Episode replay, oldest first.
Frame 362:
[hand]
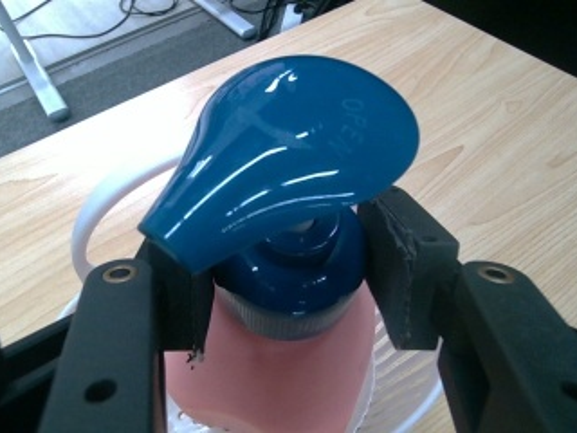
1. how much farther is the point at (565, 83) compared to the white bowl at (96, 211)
251 mm farther.
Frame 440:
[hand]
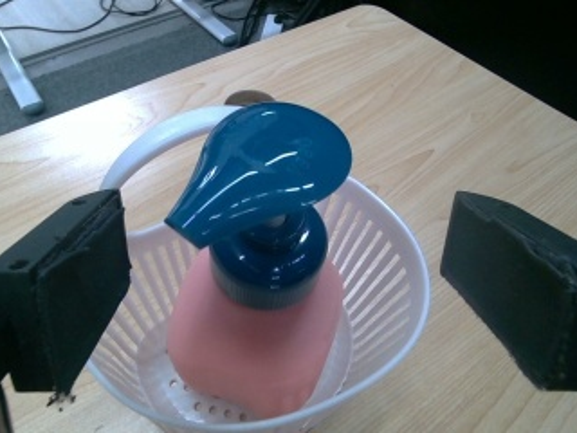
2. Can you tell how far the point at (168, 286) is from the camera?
Maybe 190 mm.
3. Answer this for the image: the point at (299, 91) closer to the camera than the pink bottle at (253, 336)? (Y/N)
N
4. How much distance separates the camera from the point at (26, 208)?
It's roughly 268 mm from the lens.
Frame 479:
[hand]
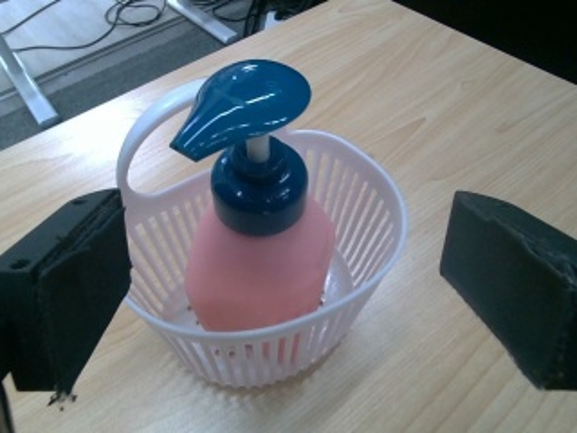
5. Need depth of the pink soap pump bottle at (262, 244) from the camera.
152 mm.
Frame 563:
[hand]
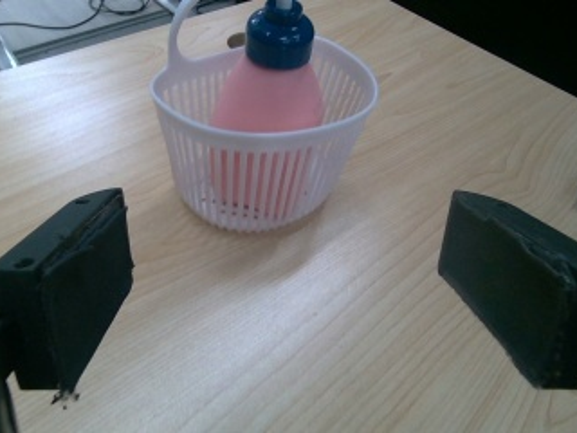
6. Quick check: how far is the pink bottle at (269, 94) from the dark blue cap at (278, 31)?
Looks like 32 mm.
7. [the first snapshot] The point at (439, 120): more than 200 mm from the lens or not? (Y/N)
Y
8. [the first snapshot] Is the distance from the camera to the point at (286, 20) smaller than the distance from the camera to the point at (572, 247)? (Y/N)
N
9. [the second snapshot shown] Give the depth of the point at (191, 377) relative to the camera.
About 149 mm from the camera.
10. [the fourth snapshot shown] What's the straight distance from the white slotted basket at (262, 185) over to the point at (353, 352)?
Best guess: 116 mm.
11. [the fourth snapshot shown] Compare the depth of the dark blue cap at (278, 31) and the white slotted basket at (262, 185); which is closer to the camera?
Should be the dark blue cap.
